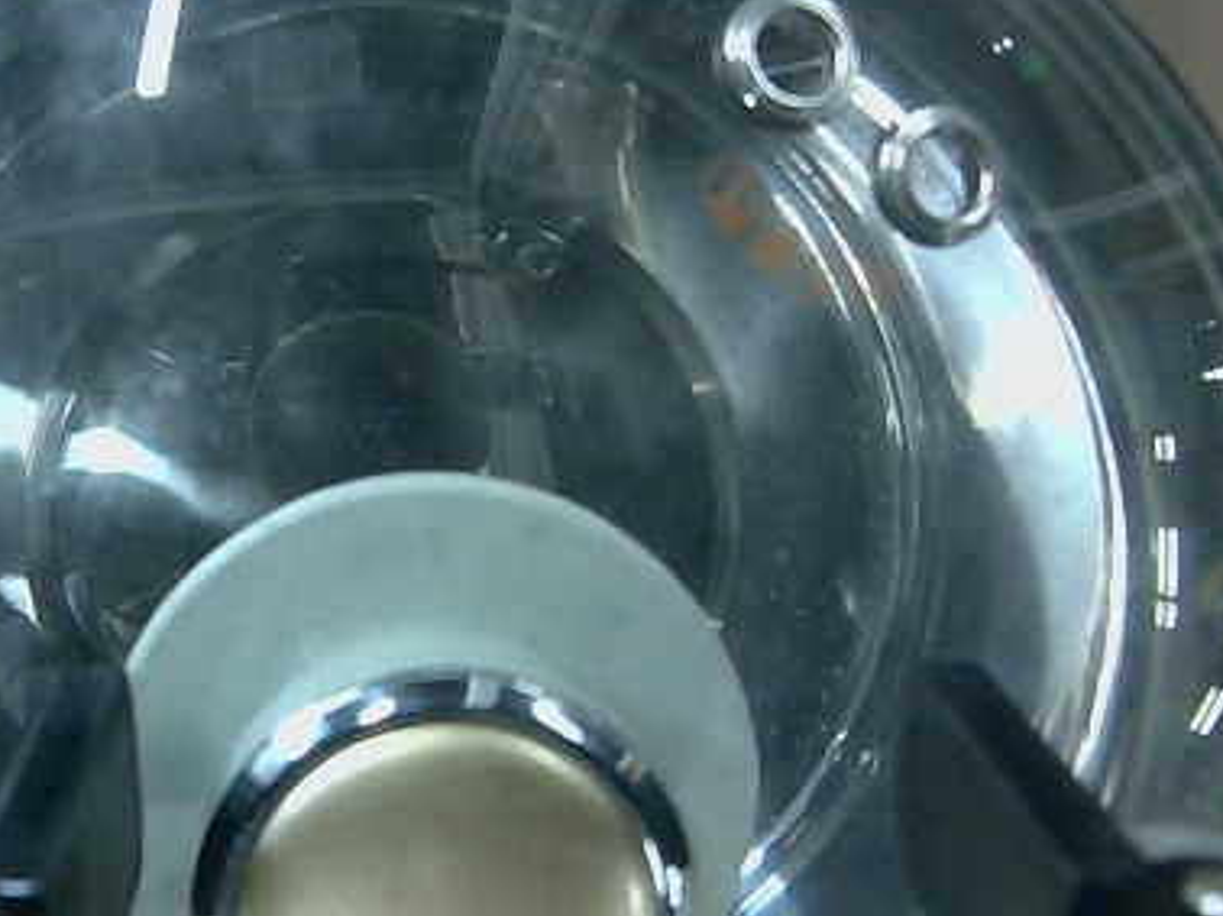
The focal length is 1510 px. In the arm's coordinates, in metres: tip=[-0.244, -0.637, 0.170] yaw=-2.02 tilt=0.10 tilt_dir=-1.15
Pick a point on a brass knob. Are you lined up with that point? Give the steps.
Brass knob: at (448, 894)
Where the gripper would land: (517, 734)
Error right in the image ≈ -0.009 m
Error up in the image ≈ -0.002 m
Image right, in the arm's axes = (cos(yaw), sin(yaw)) = (cos(-2.02), sin(-2.02)) = (-0.434, -0.901)
Image up, in the arm's axes = (-sin(yaw), cos(yaw)) = (0.901, -0.434)
Move = error right · image right + error up · image up = -0.009 · (-0.434, -0.901) + (-0.002) · (0.901, -0.434) = (0.002, 0.009) m
Goal = tip + move = (-0.244, -0.637) + (0.002, 0.009) = (-0.242, -0.628) m
Length of the move = √(0.002² + 0.009²) = 0.009 m
Lined up (within 0.02 m)? 0.009 < 0.02, so yes
